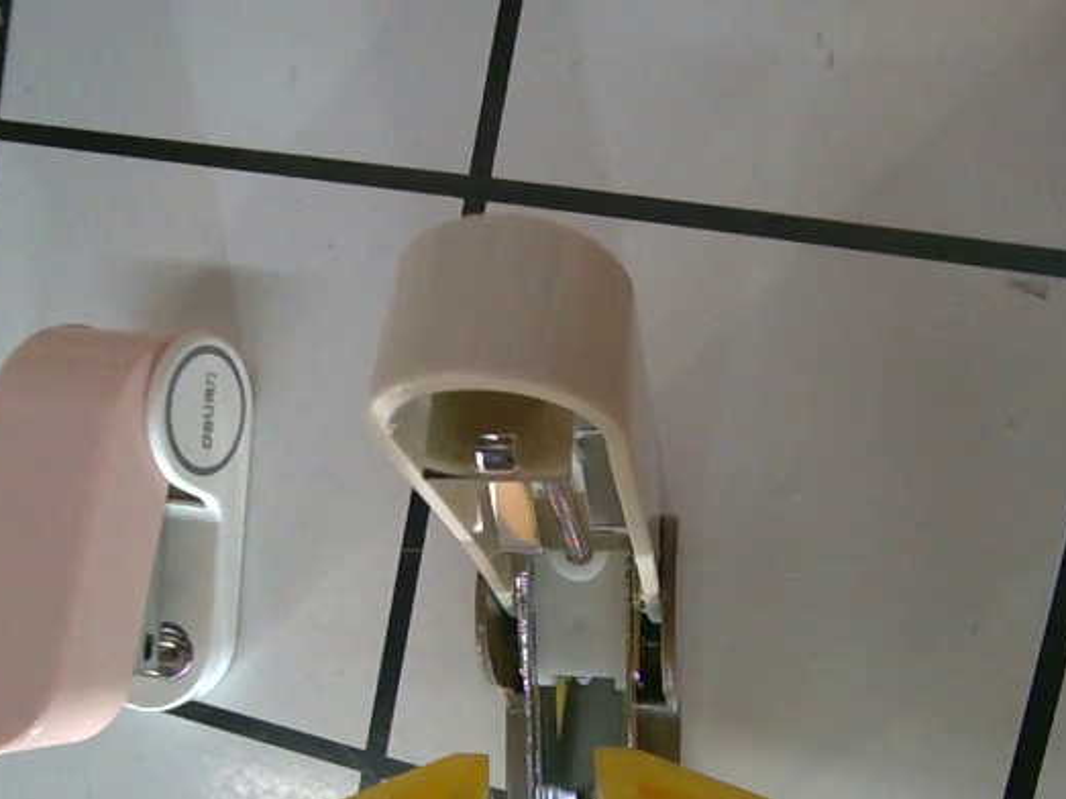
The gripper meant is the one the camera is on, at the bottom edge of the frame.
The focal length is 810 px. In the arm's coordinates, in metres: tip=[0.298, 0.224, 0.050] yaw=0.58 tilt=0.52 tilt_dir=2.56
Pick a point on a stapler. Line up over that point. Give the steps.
Stapler: at (565, 614)
Going straight down, the gripper lands at: (567, 751)
Error right in the picture: about 0.000 m
Error up in the picture: about 0.019 m
Picture right, in the arm's axes = (cos(yaw), sin(yaw)) = (cos(0.58), sin(0.58)) = (0.836, 0.548)
Picture up, in the arm's axes = (-sin(yaw), cos(yaw)) = (-0.548, 0.836)
Move = error right * picture right + error up * picture up = 0.000 * (0.836, 0.548) + 0.019 * (-0.548, 0.836) = (-0.010, 0.016) m
Goal = tip + move = (0.298, 0.224) + (-0.010, 0.016) = (0.288, 0.240) m
Distance to move = sqrt((-0.010)^2 + 0.016^2) = 0.019 m
Lined up already (within 0.02 m)? 0.019 < 0.02, so yes
